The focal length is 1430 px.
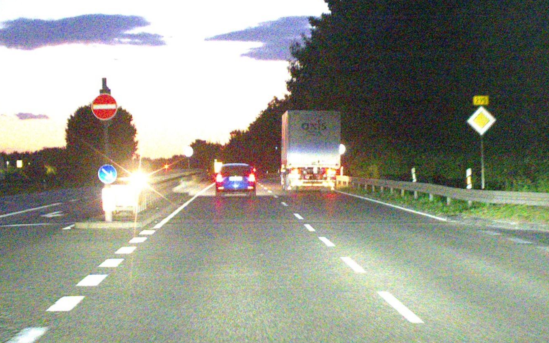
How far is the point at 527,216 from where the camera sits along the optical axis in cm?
3352

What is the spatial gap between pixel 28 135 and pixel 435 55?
83.8 feet

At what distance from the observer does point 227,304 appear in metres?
16.5

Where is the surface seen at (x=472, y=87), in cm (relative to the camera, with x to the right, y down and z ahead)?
(746, -315, 5396)

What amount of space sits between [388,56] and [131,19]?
2580cm

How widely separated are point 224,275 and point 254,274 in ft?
1.37

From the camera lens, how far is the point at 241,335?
44.1 feet

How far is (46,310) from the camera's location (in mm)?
15843

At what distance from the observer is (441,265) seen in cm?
2262

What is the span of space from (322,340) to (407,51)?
43.8 m

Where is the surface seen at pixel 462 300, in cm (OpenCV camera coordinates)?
(222, 151, 1684)

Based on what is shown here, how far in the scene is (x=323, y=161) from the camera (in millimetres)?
67372

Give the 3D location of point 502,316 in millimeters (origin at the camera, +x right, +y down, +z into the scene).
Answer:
(2406, 1525, 15116)

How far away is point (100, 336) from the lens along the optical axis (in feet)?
43.5

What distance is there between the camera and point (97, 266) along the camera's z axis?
2241 cm

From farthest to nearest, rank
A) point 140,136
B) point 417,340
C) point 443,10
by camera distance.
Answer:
point 443,10 > point 140,136 > point 417,340

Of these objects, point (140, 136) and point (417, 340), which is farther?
point (140, 136)

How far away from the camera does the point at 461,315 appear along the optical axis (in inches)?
596

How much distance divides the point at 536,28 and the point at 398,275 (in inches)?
749

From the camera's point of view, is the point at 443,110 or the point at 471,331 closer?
the point at 471,331

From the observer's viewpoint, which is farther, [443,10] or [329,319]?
[443,10]

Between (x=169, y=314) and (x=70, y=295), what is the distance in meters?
2.66

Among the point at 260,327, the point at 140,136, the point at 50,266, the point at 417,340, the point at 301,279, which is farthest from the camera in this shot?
the point at 140,136
